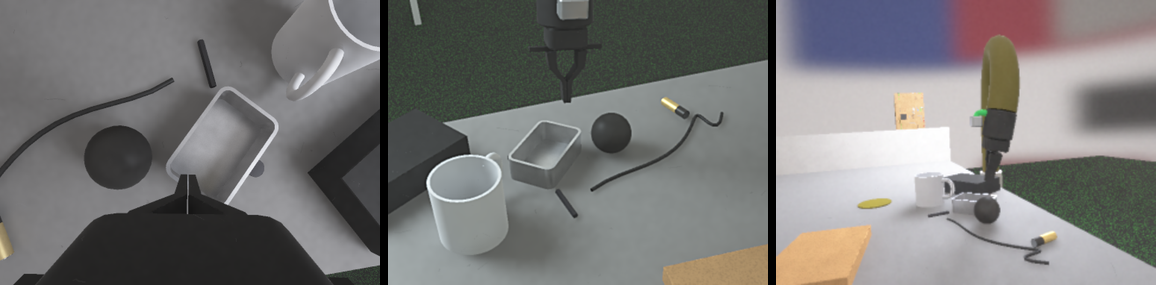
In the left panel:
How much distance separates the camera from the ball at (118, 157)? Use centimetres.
14.5 centimetres
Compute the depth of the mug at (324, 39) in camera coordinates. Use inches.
5.9 inches
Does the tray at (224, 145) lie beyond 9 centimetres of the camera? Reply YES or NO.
YES
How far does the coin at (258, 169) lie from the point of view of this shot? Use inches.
8.2 inches
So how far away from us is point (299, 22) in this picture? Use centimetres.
16.8 centimetres
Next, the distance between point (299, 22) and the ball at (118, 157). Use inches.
7.5 inches
